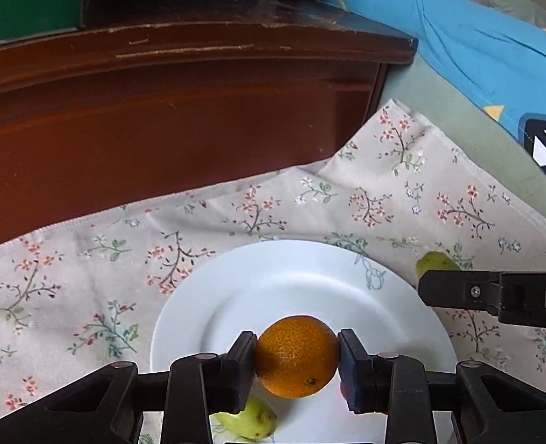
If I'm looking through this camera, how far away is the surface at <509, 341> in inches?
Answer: It's roughly 11 inches from the lens.
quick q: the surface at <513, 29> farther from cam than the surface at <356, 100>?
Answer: No.
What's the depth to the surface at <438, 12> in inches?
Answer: Somewhere near 12 inches.
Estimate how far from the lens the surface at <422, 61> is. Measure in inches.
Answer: About 14 inches.
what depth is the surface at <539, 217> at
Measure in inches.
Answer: 10 inches.
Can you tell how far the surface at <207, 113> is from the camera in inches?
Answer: About 12 inches.
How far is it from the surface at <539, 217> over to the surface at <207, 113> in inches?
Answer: Somewhere around 11 inches.
